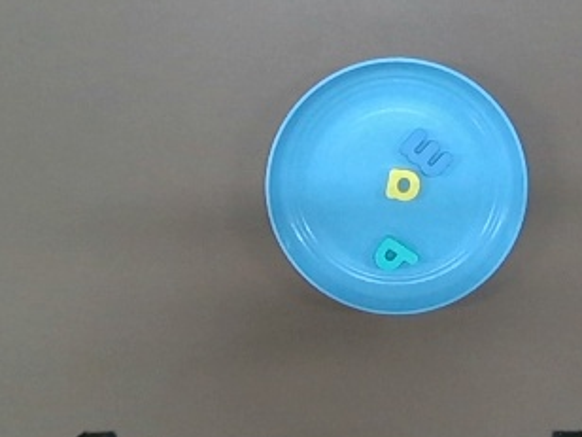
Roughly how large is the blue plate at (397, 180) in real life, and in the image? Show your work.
Physical size ≈ 19.5 cm
Edge pixels: (267, 186), (526, 186)
Apparent size = 526 - 267 = 259 px
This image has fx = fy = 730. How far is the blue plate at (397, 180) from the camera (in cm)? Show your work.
Distance from the camera = focal length × physical size / apparent size = 730 × 19.5 / 259 = 55.0 cm
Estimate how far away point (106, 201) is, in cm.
57.5
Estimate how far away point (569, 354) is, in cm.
60.4
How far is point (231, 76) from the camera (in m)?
0.561
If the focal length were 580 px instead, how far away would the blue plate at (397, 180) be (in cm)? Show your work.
Distance from the camera = focal length × physical size / apparent size = 580 × 19.5 / 259 = 43.7 cm
